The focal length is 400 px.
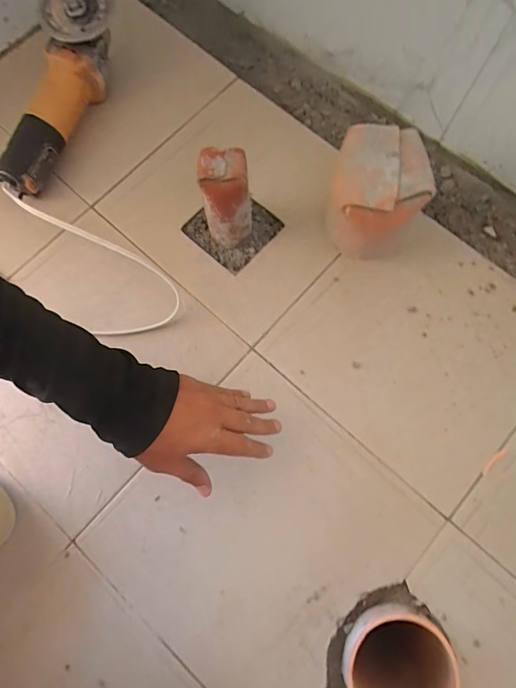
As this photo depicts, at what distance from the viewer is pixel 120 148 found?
1.850 ft

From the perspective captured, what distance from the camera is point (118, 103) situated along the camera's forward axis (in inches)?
22.52

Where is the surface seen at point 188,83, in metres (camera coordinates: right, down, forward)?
(-0.102, -0.380, 0.587)

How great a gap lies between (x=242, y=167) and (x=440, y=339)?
1.029 feet

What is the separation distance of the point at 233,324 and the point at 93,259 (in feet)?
0.634

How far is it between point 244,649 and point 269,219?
50.8 cm

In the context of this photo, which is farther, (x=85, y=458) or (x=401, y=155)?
(x=85, y=458)

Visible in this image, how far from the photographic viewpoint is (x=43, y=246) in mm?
539

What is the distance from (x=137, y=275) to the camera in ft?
1.663

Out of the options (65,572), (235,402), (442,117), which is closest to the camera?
(235,402)

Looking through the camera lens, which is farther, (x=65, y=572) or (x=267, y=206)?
(x=267, y=206)

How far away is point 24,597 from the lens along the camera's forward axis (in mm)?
435

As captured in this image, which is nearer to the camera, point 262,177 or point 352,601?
point 352,601

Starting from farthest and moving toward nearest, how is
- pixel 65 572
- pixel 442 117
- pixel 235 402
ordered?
pixel 442 117 → pixel 65 572 → pixel 235 402

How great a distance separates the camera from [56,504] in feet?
1.509

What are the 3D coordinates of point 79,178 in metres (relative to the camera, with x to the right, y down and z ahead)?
(-0.248, -0.231, 0.560)

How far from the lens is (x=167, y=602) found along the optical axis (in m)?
0.436

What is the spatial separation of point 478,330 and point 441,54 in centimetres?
32.4

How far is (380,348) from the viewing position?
0.505 meters

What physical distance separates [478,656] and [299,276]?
46.2 cm

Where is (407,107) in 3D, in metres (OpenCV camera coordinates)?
(0.202, -0.319, 0.544)

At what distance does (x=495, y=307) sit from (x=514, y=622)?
35.4cm

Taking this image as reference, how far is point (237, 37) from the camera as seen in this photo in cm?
61.9
